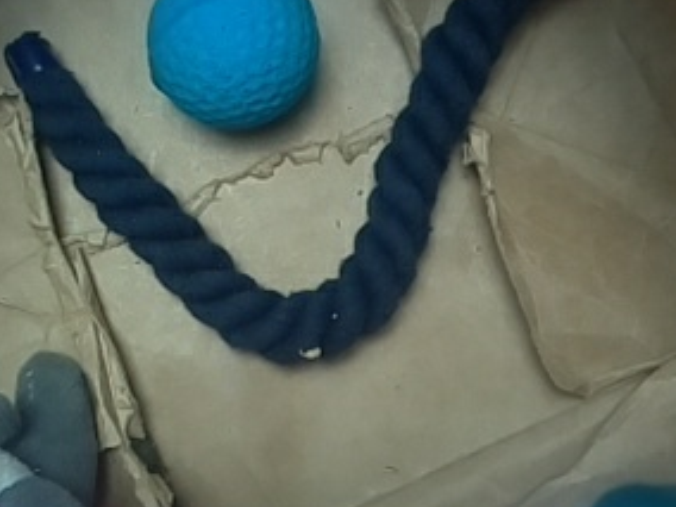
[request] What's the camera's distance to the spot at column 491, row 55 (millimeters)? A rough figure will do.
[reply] The depth is 195 millimeters.
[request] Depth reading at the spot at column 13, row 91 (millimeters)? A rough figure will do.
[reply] Close to 189 millimeters.
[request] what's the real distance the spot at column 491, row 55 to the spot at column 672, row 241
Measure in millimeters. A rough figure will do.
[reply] Roughly 68 millimeters in a straight line.
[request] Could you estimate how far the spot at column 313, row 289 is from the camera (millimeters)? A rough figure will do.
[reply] Estimated at 209 millimeters.
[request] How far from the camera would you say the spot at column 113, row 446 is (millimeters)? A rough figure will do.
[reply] 190 millimeters from the camera.
